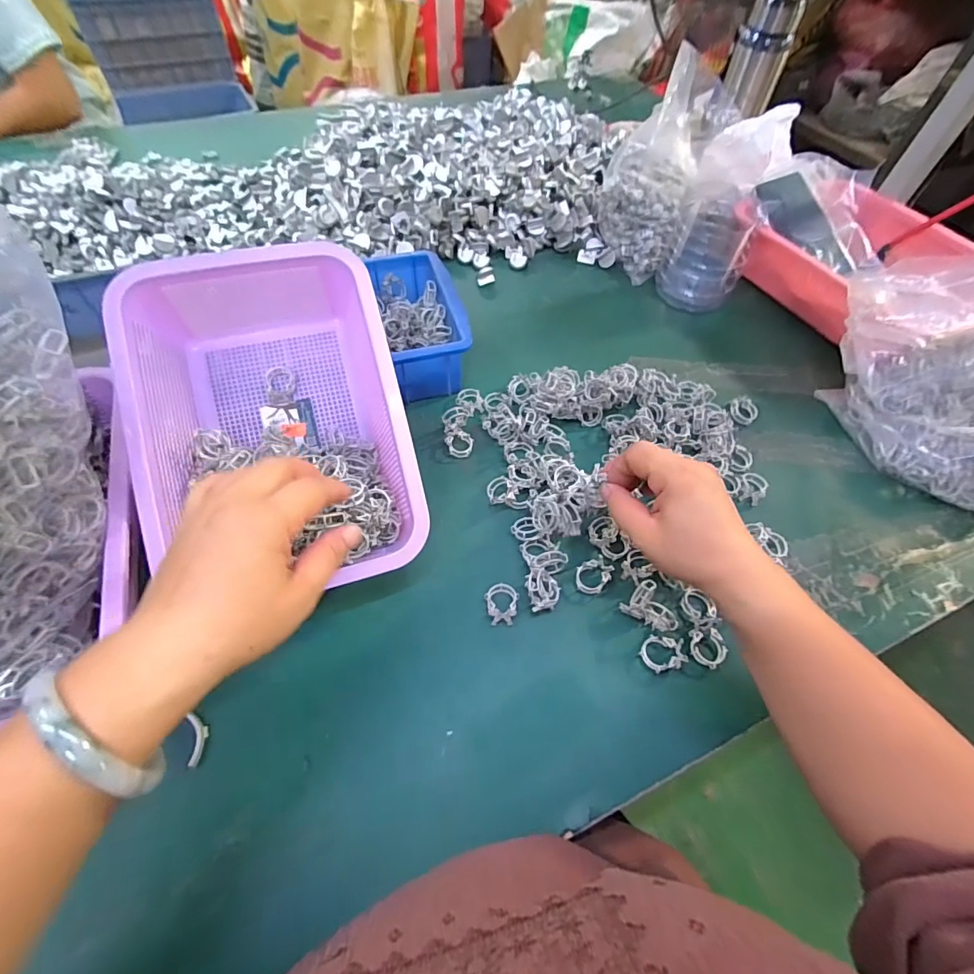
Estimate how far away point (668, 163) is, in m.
0.548
